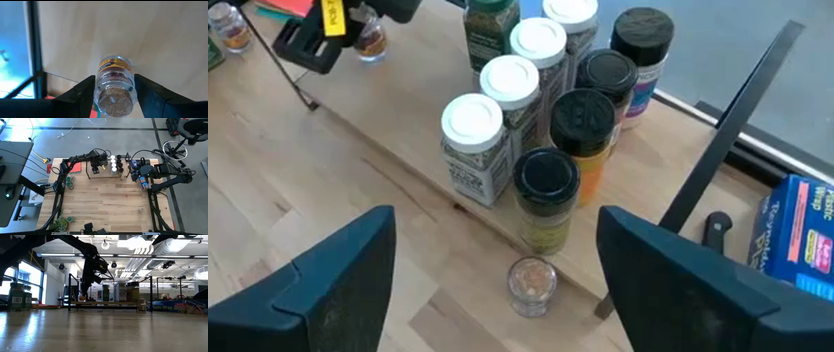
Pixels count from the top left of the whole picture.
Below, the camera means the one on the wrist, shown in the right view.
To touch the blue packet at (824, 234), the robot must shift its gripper 27.2 centimetres to the right, 12.8 centimetres down and 20.1 centimetres forward.
